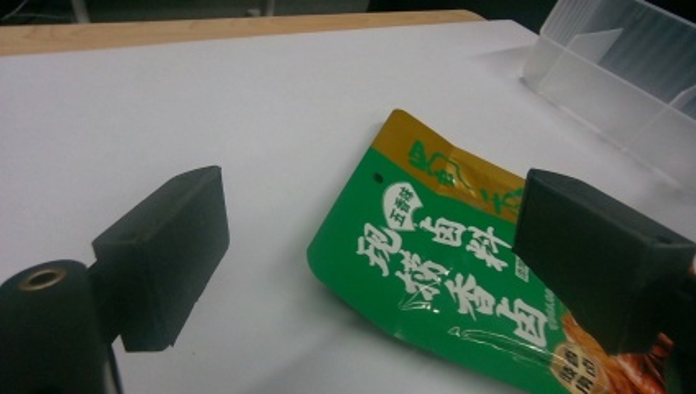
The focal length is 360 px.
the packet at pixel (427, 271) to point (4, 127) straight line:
22.9 centimetres
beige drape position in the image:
not in this picture
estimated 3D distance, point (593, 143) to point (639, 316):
33.5 centimetres
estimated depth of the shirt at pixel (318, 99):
can't see any shirt
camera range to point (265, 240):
17.9 centimetres
